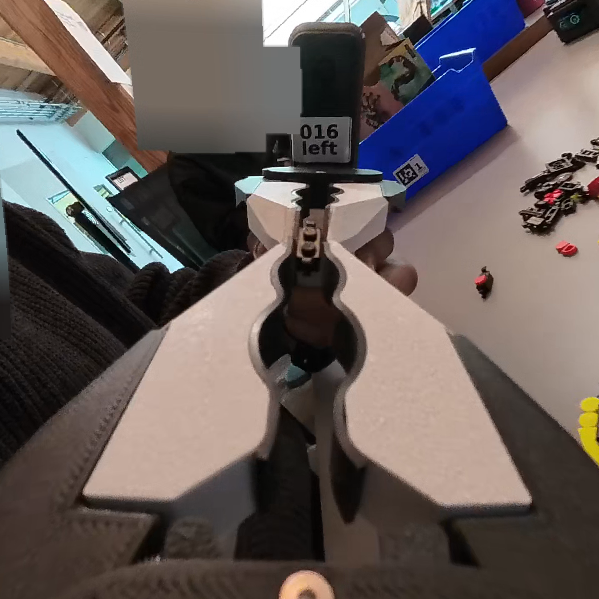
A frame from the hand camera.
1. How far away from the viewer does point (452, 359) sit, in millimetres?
roughly 88 millimetres
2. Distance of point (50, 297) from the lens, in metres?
roughly 0.301 metres
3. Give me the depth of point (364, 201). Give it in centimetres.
roughly 19.3 centimetres
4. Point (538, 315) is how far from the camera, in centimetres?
roughly 27.2 centimetres
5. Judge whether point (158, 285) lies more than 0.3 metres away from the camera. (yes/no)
yes
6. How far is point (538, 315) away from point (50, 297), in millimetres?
roughly 306 millimetres
